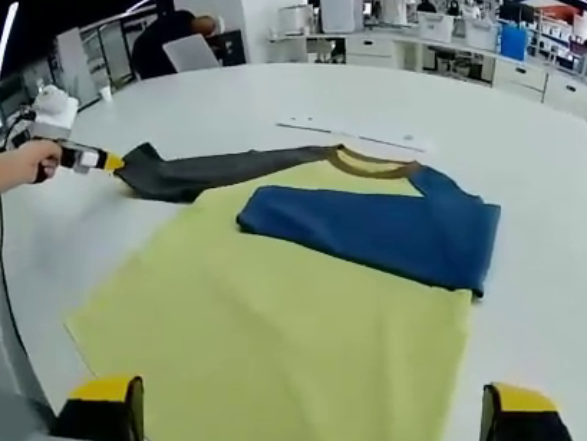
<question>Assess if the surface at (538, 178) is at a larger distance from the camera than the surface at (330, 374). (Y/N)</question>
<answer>Y</answer>
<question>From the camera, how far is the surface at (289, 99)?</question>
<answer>27.9 inches</answer>
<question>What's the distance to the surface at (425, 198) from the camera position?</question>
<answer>13.3 inches</answer>
